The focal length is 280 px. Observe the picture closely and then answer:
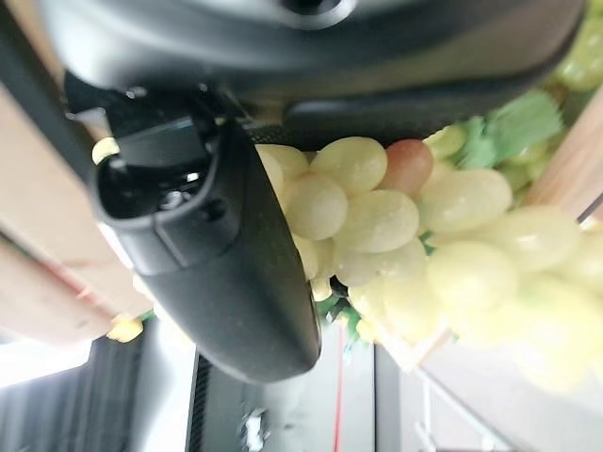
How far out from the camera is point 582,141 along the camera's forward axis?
0.10m

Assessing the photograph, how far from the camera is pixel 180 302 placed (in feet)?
0.20

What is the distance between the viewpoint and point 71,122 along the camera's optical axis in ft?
0.55

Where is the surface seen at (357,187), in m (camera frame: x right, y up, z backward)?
(0.018, 0.014, -0.088)

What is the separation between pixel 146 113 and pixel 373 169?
0.06 metres

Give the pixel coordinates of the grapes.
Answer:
[415,226]

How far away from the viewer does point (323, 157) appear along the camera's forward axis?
8.8 cm

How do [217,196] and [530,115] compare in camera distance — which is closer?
[217,196]

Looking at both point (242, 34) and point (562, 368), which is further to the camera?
point (562, 368)

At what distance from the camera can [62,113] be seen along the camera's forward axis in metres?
0.16

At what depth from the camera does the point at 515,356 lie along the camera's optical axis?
107 mm

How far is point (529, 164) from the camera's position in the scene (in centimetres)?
15.8

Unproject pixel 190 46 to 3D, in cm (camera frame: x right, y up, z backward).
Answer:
(-1.6, 2.8, -4.2)

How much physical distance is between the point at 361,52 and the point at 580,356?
0.12 m

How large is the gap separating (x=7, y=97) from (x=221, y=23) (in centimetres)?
18.4

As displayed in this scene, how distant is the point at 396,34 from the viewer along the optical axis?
4.2 centimetres

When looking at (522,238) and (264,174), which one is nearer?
(264,174)

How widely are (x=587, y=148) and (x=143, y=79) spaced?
136 millimetres
